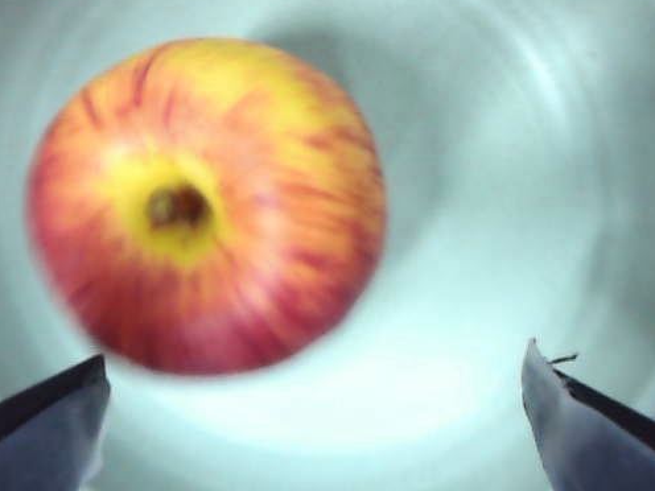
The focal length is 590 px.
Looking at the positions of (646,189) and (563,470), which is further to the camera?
(646,189)

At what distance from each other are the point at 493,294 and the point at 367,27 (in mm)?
79

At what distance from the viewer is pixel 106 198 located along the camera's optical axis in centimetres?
10.3

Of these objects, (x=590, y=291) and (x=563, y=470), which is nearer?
(x=563, y=470)

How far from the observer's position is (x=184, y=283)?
0.104 metres

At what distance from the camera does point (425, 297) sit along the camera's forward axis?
6.58 inches

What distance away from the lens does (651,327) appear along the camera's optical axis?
0.545 ft

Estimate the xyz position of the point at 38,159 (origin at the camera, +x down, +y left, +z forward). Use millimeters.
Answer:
(-16, 52, 109)

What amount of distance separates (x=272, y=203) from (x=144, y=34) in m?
0.087

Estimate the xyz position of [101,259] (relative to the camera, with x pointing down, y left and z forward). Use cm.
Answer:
(0.2, 4.0, 10.5)

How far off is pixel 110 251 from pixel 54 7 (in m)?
0.079

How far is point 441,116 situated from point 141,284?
0.090 metres

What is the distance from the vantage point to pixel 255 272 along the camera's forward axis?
3.95 inches

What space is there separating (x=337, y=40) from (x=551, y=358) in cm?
10.3

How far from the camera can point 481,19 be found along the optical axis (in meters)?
0.149

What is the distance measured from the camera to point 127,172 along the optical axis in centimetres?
10.2

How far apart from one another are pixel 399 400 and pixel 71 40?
5.24 inches

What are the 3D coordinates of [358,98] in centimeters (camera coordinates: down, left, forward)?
(-3.9, -0.8, 15.8)

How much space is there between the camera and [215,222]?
0.101m

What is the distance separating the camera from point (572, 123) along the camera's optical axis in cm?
15.3

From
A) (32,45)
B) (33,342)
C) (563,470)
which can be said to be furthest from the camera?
(33,342)

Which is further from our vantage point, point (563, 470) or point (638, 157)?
point (638, 157)

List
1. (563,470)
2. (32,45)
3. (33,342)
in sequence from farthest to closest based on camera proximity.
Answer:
(33,342) → (32,45) → (563,470)
